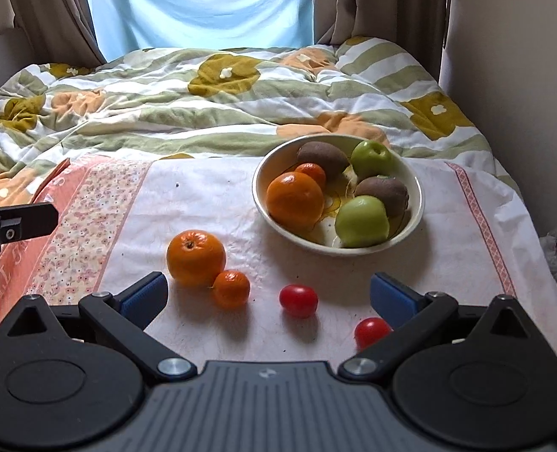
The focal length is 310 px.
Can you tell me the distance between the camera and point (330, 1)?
104.9 cm

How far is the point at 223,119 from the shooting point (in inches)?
33.08

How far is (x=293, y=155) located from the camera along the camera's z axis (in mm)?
414

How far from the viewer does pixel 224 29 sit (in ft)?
4.36

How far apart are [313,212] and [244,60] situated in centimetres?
86.0

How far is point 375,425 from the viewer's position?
43 millimetres

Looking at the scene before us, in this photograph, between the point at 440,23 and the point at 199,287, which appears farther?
the point at 440,23

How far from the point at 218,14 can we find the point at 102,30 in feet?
2.18

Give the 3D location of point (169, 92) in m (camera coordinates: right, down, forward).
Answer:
(-0.362, -0.441, 0.944)

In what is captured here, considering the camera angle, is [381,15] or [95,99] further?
[381,15]

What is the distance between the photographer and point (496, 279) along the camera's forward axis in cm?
29.7

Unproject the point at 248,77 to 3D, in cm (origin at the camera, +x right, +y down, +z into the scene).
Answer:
(-9.0, -46.5, 91.8)

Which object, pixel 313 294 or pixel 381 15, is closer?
pixel 313 294

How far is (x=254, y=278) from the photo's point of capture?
1.040ft

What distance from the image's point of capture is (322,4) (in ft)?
3.54

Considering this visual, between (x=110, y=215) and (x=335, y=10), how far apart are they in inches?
47.49

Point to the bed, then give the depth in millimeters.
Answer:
(193, 194), 400 millimeters

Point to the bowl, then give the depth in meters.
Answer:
[416, 205], 0.338 meters

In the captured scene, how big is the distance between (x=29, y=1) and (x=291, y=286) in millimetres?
1832
